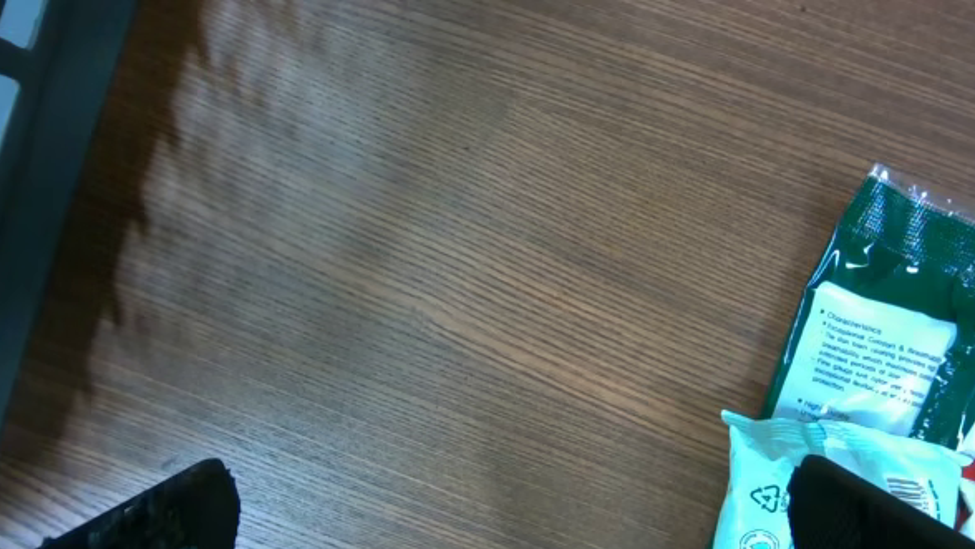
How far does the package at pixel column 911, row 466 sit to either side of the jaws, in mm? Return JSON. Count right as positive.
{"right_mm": 139}
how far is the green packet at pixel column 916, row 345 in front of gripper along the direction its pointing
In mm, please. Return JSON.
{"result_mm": 102}
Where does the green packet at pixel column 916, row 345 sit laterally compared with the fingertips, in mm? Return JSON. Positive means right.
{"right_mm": 150}
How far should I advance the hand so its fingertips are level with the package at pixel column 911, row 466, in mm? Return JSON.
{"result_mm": 72}
